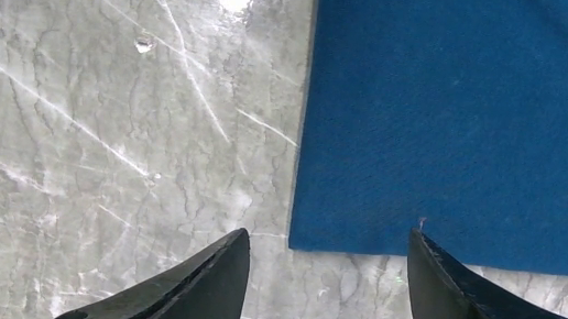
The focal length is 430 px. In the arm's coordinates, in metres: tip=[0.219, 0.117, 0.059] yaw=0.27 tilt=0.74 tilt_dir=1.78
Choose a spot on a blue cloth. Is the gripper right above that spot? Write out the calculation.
Blue cloth: pixel (498, 91)
Spot straight below the gripper: (324, 213)
Error right in the picture ≈ 0.078 m
Error up in the picture ≈ 0.054 m
Picture right, in the arm's axes = (cos(yaw), sin(yaw)) = (cos(0.27), sin(0.27)) = (0.964, 0.267)
Picture up, in the arm's axes = (-sin(yaw), cos(yaw)) = (-0.267, 0.964)
Move = error right × picture right + error up × picture up = 0.078 × (0.964, 0.267) + 0.054 × (-0.267, 0.964) = (0.061, 0.073) m
Goal = tip + move = (0.219, 0.117) + (0.061, 0.073) = (0.280, 0.190) m
Distance to move = √(0.061² + 0.073²) = 0.095 m
Lined up (within 0.02 m)? 0.095 ≥ 0.02, so no
